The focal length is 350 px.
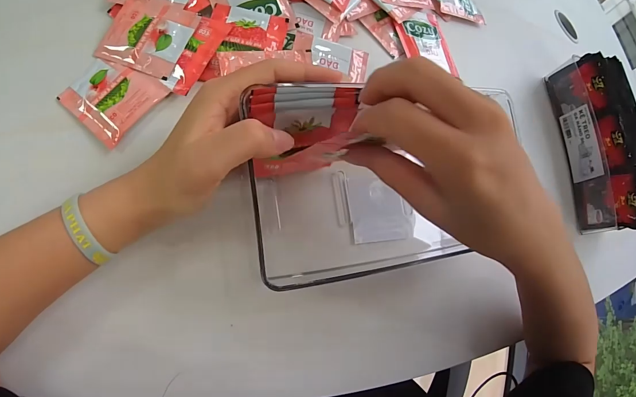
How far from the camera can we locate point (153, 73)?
241mm

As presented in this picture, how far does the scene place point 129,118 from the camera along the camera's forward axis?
0.746 ft

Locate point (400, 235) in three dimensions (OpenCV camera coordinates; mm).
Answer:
(67, 28, 279)

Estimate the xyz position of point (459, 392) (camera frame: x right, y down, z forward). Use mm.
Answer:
(262, 313, 498)

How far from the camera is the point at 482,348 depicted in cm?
28.8

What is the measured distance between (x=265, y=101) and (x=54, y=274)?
162mm

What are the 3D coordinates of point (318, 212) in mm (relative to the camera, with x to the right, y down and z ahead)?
(0, 11, 263)

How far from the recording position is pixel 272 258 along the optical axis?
24.4 cm

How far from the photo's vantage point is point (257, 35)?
268 mm

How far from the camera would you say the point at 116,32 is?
241 mm

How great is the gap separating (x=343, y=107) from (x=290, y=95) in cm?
3.1

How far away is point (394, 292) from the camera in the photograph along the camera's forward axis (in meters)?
0.26

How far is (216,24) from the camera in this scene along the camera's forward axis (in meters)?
0.26

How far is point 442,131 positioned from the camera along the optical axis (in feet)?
0.45
